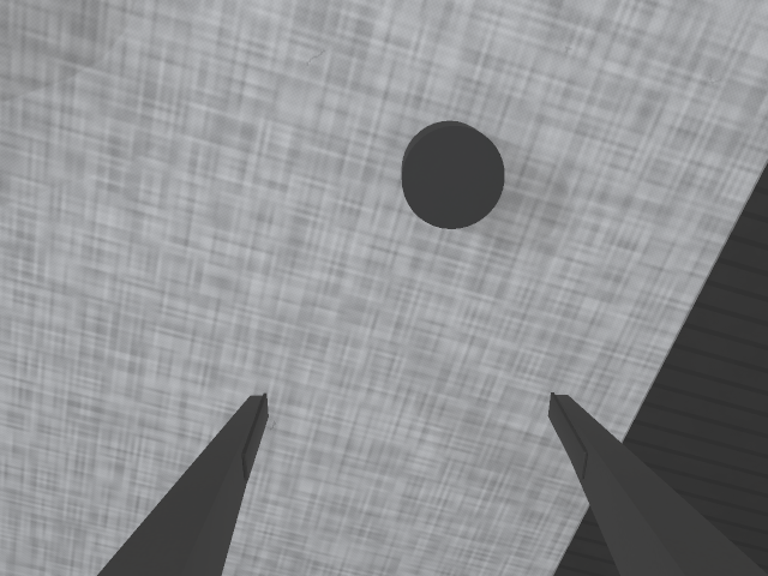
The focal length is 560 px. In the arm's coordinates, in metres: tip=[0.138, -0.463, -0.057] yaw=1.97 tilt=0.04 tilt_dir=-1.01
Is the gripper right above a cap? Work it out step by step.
Cap: at (451, 175)
Where the gripper would land: (407, 345)
Error right in the image ≈ 0.012 m
Error up in the image ≈ 0.067 m
Image right, in the arm's axes = (cos(yaw), sin(yaw)) = (cos(1.97), sin(1.97)) = (-0.389, 0.921)
Image up, in the arm's axes = (-sin(yaw), cos(yaw)) = (-0.921, -0.389)
Move = error right * image right + error up * image up = 0.012 * (-0.389, 0.921) + 0.067 * (-0.921, -0.389) = (-0.066, -0.015) m
Target = tip + move = (0.138, -0.463) + (-0.066, -0.015) = (0.072, -0.478) m
Length of the move = sqrt((-0.066)^2 + (-0.015)^2) = 0.068 m
Lined up (within 0.02 m)? 0.068 >= 0.02, so no
